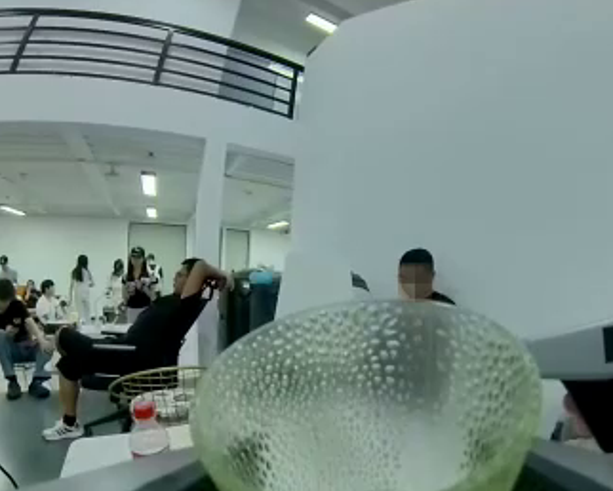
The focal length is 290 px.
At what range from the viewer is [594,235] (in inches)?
31.56

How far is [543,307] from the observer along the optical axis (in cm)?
94.3

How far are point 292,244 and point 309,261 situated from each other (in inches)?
104.06

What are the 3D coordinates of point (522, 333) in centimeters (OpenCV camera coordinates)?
(94.9, 37.1, 100.2)

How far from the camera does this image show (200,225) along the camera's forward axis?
9.231 ft

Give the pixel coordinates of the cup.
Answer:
(370,448)

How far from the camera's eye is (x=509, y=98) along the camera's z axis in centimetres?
119.3

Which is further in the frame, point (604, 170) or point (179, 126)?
point (179, 126)

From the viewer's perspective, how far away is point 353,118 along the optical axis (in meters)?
2.353

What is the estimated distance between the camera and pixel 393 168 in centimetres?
187.6

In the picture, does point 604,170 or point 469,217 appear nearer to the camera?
point 604,170

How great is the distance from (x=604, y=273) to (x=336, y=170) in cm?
208.0

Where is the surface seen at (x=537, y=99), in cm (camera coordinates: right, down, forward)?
(104.8, -75.4, 105.9)

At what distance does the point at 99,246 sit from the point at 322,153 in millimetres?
6861

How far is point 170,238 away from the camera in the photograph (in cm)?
756.8

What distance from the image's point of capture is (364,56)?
232.5 centimetres

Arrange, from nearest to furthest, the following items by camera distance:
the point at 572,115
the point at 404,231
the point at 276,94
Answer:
the point at 572,115, the point at 404,231, the point at 276,94

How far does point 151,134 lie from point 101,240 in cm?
564.0
